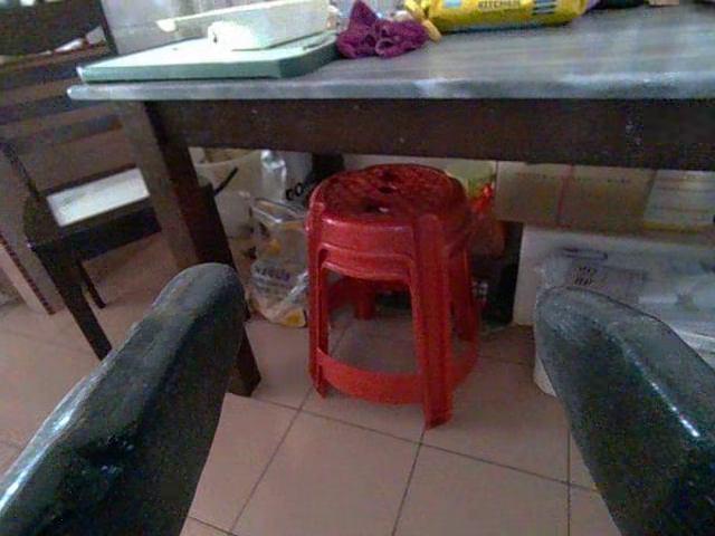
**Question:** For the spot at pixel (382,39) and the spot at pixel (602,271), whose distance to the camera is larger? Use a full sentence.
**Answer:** Out of the spot at pixel (382,39) and the spot at pixel (602,271), the one further from the camera is the spot at pixel (602,271).

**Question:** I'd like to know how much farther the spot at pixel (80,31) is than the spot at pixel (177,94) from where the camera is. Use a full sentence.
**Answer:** The camera's distance to the spot at pixel (80,31) is greater than its distance to the spot at pixel (177,94) by 54.9 cm.

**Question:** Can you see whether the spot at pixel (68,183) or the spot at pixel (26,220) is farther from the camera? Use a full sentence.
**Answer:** Depth comparison of the spot at pixel (68,183) and the spot at pixel (26,220): the farther is the spot at pixel (68,183).

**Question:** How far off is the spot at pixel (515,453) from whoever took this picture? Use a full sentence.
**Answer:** The spot at pixel (515,453) appears at a camera distance of 86.6 cm.

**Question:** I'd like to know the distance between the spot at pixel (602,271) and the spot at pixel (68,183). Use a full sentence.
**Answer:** The distance of the spot at pixel (602,271) from the spot at pixel (68,183) is about 126.8 cm.

